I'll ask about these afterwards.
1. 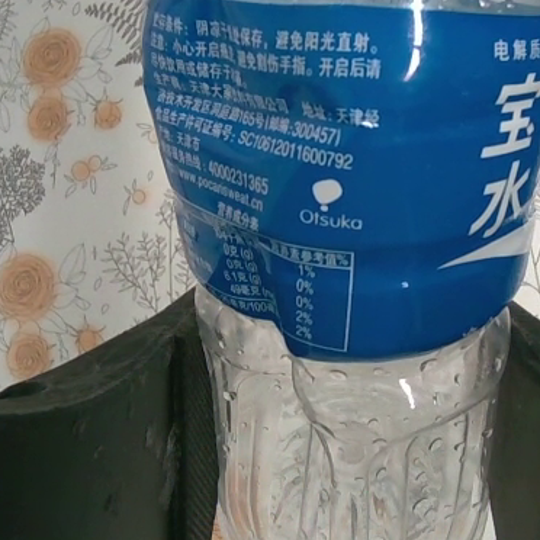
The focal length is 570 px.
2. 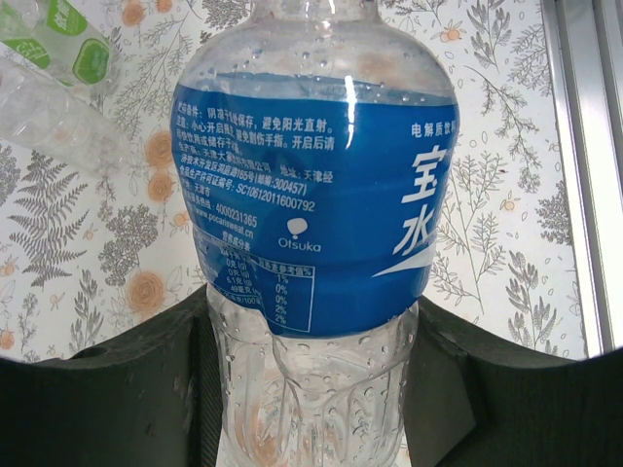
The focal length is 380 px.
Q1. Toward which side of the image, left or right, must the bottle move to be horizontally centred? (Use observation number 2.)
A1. Right

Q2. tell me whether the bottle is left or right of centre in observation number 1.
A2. Right

